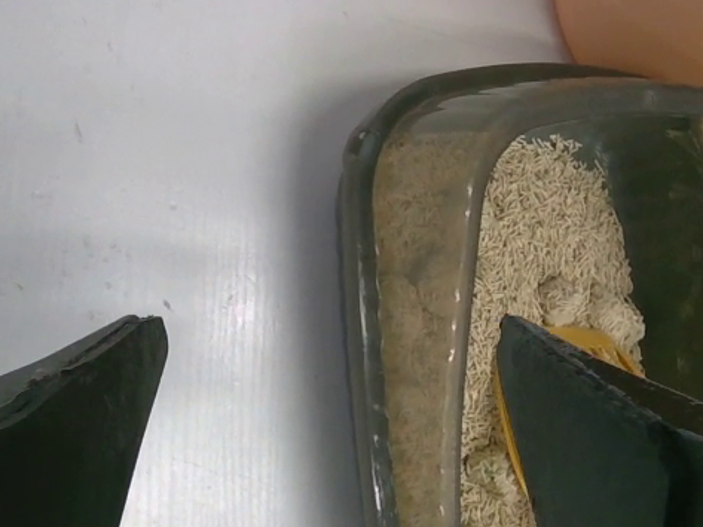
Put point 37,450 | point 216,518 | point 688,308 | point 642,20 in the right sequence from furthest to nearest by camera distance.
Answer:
point 688,308, point 642,20, point 216,518, point 37,450

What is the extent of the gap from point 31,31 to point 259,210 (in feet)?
0.44

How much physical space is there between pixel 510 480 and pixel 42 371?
29.7 centimetres

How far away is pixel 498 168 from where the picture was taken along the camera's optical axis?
14.18 inches

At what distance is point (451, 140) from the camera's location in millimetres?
240

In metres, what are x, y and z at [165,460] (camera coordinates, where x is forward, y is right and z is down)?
(0.283, -0.092, 0.097)

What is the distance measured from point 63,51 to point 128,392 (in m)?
0.20

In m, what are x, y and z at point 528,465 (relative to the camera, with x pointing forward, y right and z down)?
(0.125, 0.037, 0.043)

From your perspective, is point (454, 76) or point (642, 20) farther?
point (642, 20)

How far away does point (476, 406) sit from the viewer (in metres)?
0.34

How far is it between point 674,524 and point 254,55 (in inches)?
11.13

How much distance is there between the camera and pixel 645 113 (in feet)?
0.88

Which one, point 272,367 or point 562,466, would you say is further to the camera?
point 272,367

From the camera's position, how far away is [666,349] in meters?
0.40

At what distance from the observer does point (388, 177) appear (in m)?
0.26

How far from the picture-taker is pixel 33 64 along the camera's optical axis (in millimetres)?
255

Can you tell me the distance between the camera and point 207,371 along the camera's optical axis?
0.29m

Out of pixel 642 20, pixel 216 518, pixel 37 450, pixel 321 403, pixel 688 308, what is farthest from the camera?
pixel 688 308

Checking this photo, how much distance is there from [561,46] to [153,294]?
0.31m

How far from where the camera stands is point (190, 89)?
28.6cm

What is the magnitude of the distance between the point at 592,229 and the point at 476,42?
0.14 meters

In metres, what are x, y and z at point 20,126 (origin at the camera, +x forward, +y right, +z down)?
(0.252, -0.149, -0.061)

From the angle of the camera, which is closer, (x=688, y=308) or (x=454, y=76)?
(x=454, y=76)
